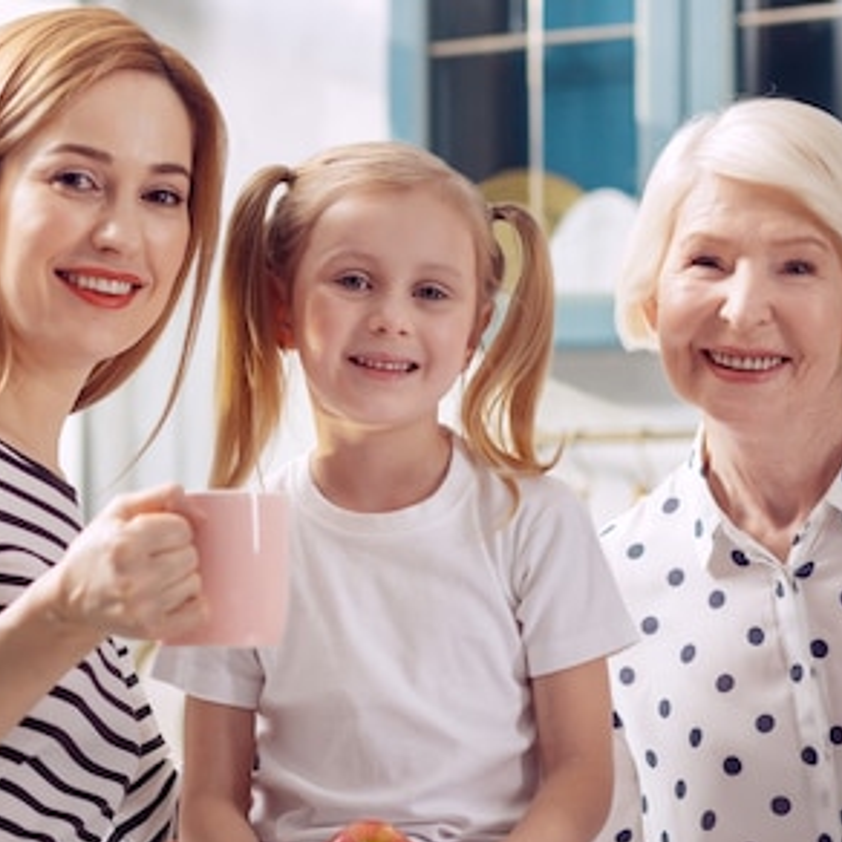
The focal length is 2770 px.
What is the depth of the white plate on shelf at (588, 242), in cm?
366.4
